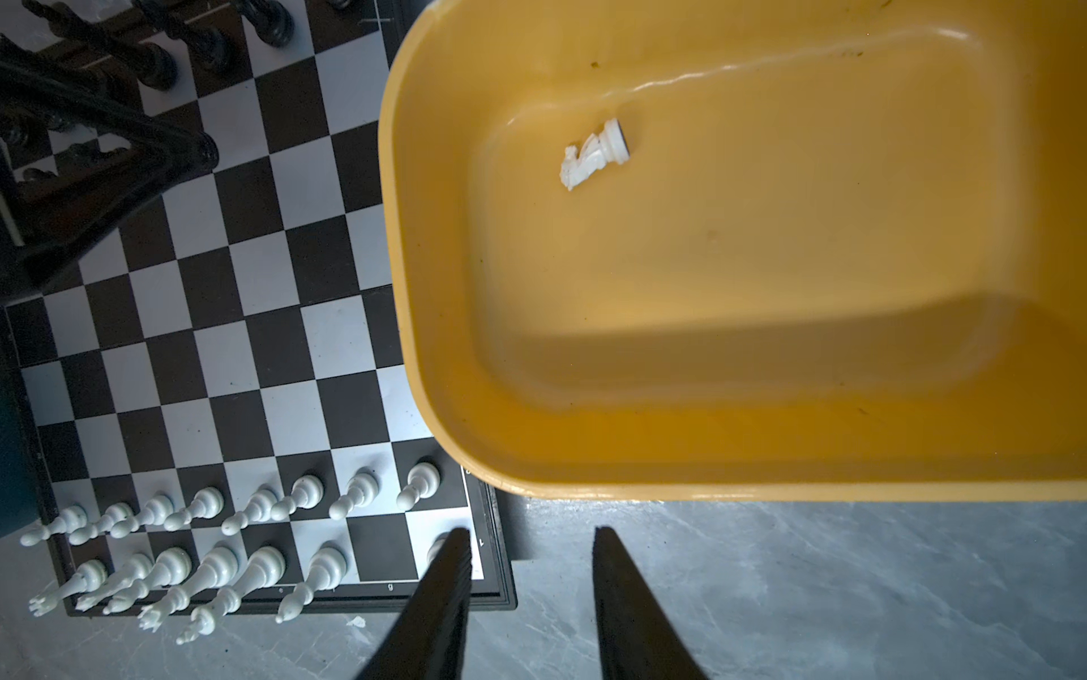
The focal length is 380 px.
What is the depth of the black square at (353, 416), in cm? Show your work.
Actual span ~ 3.5 cm
Edges: (346, 375), (359, 445)
Span in pixels = sqrt((359 - 346)**2 + (445 - 375)**2) = 71 px
Distance = focal length * actual span / span in pixels = 380 * 3.5 / 71 = 18.7 cm
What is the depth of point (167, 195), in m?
0.21
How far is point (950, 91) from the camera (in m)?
0.15
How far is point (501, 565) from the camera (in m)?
0.19
